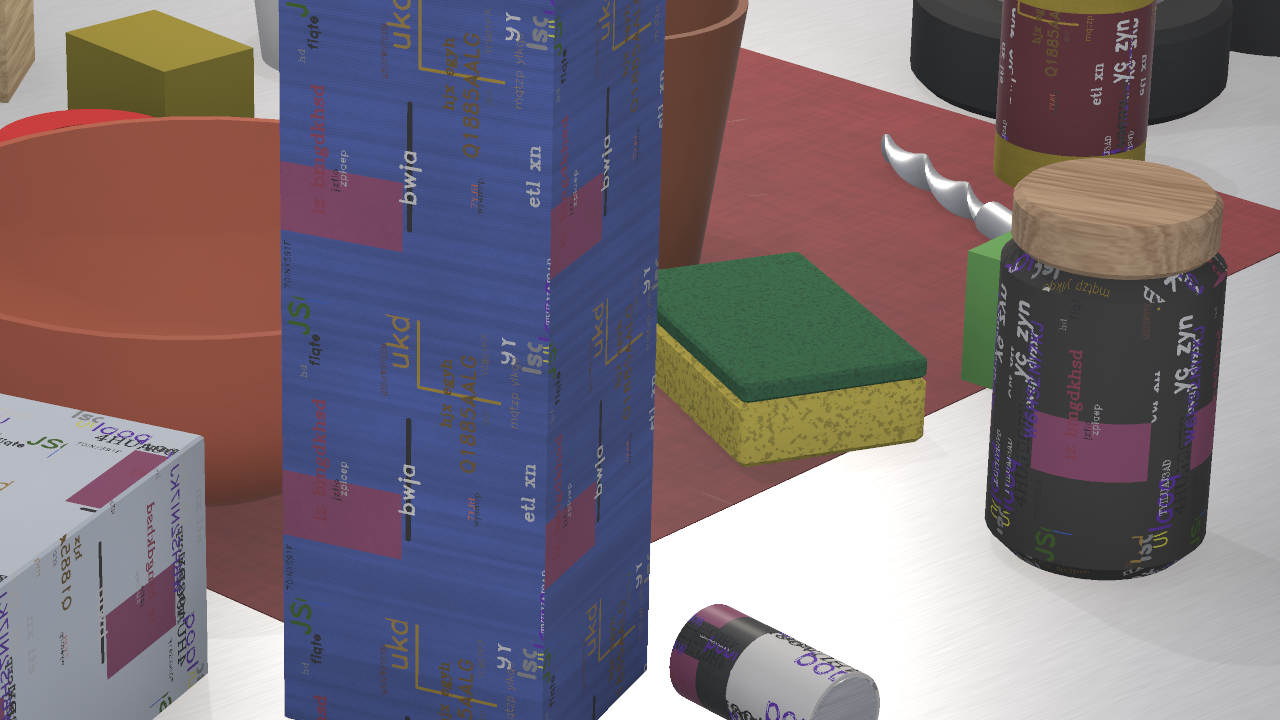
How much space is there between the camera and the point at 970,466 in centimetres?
125.0

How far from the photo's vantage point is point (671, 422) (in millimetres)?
1273

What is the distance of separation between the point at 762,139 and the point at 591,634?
1.455 feet

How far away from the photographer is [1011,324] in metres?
1.166

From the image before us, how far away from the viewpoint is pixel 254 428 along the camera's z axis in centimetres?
115.8

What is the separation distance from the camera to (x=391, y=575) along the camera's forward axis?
1.066 metres

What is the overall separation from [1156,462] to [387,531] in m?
0.225

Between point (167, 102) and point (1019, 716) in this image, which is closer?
point (1019, 716)

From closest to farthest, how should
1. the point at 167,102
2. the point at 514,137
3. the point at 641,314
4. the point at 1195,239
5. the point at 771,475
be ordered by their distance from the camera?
the point at 514,137 → the point at 641,314 → the point at 1195,239 → the point at 771,475 → the point at 167,102

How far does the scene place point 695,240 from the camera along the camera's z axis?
137.0cm

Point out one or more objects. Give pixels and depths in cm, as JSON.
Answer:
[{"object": "jar", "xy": [1106, 368], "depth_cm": 115.1}, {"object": "battery", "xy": [764, 672], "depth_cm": 107.8}]

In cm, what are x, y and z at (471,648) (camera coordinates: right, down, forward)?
(-4.1, 7.1, 106.4)

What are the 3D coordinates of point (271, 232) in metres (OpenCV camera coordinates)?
(-0.110, -0.038, 1.298)

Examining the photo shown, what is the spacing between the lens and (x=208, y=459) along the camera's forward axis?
45.88 inches

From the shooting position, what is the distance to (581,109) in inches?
40.03

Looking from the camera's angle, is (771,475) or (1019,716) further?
(771,475)

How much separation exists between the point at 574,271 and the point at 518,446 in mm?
44
